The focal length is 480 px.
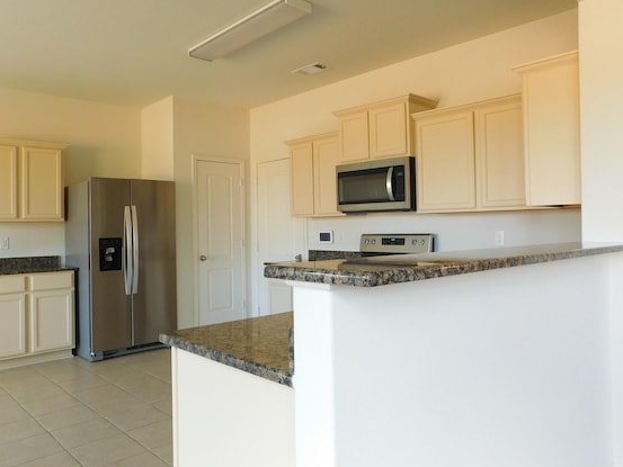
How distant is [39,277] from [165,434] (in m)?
2.30

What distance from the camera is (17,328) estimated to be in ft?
13.5

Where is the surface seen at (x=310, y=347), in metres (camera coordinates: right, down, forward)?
(0.00, 0.24, 1.02)

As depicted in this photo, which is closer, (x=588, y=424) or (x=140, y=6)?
(x=588, y=424)

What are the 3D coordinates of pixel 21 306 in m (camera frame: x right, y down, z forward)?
(-2.56, 0.65, 4.16)

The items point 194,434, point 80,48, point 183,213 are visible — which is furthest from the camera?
point 183,213

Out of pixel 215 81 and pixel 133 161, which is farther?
pixel 133 161

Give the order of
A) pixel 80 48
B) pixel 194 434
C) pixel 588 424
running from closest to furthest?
pixel 194 434 → pixel 588 424 → pixel 80 48

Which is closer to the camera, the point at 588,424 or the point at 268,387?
the point at 268,387

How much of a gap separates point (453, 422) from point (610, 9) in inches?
79.7

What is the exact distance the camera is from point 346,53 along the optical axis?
12.6ft

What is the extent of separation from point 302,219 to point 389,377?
13.1ft

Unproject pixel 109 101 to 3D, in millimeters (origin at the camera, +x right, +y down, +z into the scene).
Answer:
(-2197, -1435, 5089)

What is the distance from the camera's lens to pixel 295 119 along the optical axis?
5081 mm

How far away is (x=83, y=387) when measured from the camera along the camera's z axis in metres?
3.62

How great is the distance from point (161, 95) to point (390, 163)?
2625 mm

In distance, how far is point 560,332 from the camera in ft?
6.05

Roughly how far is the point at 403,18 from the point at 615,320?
2247 millimetres

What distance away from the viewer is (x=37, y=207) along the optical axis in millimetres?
4391

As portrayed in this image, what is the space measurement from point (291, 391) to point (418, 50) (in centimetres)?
336

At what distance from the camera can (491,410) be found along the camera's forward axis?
144 cm

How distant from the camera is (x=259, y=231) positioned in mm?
5551

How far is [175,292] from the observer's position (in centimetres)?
486
